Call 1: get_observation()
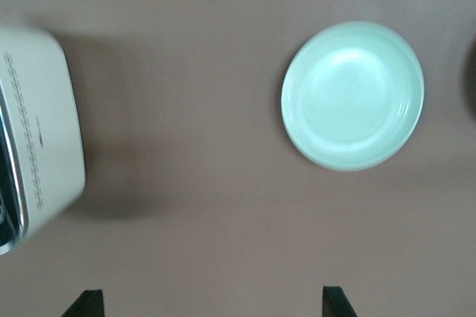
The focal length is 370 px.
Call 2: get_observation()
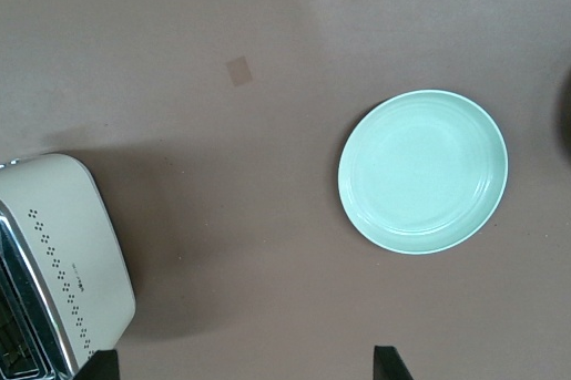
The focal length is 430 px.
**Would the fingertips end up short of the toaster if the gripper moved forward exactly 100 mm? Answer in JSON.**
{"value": true}

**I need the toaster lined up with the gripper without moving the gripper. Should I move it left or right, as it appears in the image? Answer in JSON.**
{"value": "right"}

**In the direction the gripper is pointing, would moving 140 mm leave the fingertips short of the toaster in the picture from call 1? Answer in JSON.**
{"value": true}

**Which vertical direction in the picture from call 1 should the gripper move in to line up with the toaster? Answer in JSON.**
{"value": "up"}

